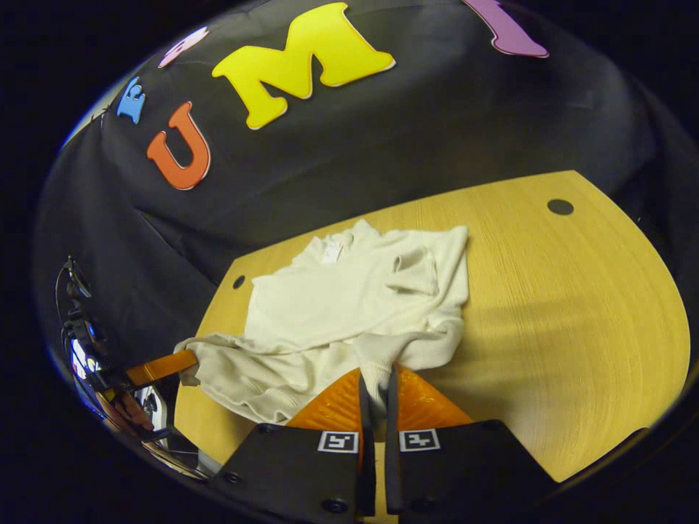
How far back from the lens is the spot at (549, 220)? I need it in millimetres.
293 mm
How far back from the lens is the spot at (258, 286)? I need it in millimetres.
482 mm
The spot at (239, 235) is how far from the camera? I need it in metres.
0.722 m
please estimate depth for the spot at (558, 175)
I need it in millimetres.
345 mm
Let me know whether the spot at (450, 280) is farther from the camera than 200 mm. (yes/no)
yes
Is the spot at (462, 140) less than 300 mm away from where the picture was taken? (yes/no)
no
